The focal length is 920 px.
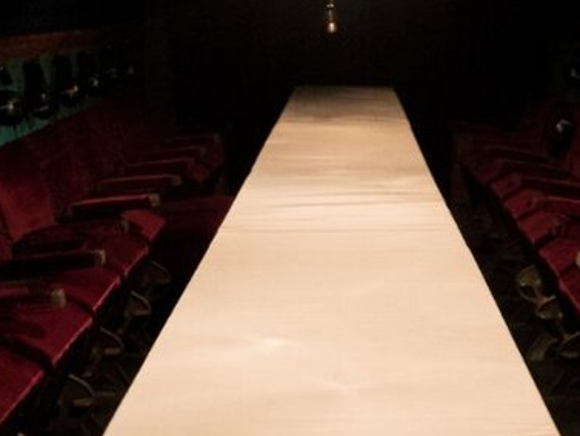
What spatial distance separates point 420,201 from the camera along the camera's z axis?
10.7ft

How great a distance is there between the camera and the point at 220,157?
22.0 ft

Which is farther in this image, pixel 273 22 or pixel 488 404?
pixel 273 22

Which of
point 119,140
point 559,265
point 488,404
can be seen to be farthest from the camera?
point 119,140

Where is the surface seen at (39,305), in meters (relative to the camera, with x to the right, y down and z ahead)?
(-0.74, 0.25, 2.83)

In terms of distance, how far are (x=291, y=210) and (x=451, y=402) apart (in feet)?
5.30

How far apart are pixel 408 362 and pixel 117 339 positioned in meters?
2.71

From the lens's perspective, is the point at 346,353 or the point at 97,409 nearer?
the point at 346,353

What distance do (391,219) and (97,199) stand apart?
197 cm

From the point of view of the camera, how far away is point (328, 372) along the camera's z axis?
1746mm

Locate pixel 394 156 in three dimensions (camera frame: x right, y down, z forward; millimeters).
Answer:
(496, -291, 4326)

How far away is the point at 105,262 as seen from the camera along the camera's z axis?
3671 mm

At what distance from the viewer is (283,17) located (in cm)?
825

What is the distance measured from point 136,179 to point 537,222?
2.17 metres

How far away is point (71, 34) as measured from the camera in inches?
247

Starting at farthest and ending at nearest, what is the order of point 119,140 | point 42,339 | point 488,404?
point 119,140 > point 42,339 > point 488,404

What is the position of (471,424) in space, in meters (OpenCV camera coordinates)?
(0.29, 0.33, 1.50)

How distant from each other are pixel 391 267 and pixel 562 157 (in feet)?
12.9

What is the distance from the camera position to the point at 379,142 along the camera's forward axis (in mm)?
4794

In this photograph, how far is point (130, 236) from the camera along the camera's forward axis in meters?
4.21

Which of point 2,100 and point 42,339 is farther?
point 2,100

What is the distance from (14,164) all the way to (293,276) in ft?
7.87

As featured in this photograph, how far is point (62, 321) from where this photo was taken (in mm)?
3239
